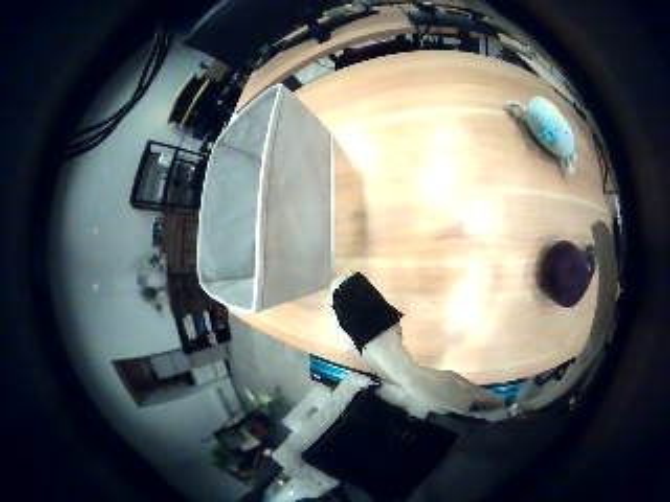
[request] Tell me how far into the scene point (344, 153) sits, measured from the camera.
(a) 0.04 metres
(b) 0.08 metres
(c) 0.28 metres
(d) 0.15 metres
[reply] (c) 0.28 metres
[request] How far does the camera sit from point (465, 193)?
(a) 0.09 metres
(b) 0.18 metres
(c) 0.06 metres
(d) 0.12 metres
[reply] (b) 0.18 metres
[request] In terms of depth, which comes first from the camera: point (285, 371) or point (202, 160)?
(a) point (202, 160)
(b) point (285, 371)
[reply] (b) point (285, 371)
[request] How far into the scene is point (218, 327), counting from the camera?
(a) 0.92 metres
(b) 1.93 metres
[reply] (b) 1.93 metres
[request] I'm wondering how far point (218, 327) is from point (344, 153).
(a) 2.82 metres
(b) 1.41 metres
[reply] (a) 2.82 metres
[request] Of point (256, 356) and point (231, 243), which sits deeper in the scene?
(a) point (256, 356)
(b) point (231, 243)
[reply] (a) point (256, 356)
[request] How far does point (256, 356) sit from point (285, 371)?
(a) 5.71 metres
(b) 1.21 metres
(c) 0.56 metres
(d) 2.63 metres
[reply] (c) 0.56 metres
